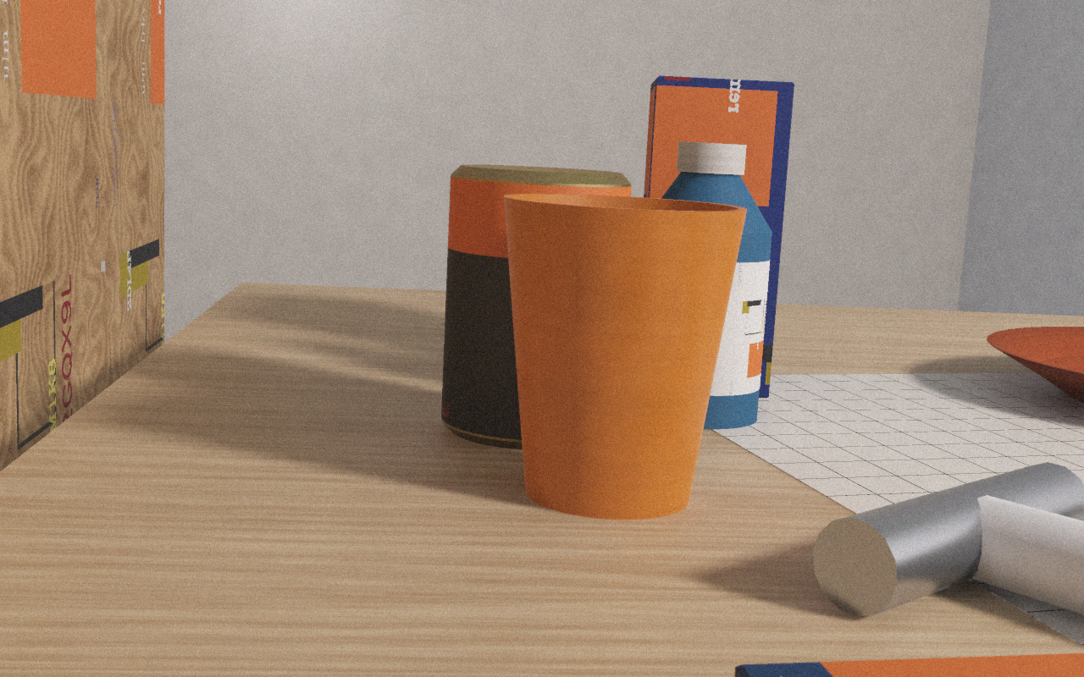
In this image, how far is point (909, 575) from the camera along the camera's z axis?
1.087 feet

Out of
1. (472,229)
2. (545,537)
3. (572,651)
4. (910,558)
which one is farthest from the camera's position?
(472,229)

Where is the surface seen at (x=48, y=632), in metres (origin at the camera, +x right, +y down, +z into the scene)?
(-0.119, 0.071, 0.302)

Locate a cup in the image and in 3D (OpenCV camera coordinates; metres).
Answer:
[616, 344], at (0.024, 0.002, 0.396)

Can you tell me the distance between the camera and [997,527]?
1.162ft

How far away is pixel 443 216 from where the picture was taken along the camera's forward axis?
3.61 m

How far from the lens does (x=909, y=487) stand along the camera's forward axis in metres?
0.47

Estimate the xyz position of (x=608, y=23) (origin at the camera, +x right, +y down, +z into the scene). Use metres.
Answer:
(0.195, -0.927, 3.679)

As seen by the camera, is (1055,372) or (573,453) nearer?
(573,453)

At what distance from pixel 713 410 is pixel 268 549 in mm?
239

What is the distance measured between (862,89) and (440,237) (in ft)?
4.82

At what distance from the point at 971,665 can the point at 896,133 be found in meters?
4.06

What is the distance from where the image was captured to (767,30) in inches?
152.03

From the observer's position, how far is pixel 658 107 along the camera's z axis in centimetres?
60.1

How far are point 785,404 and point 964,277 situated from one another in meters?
3.89

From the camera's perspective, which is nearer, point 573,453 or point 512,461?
point 573,453

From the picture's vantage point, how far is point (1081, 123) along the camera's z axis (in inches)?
147.77

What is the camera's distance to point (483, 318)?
0.49m
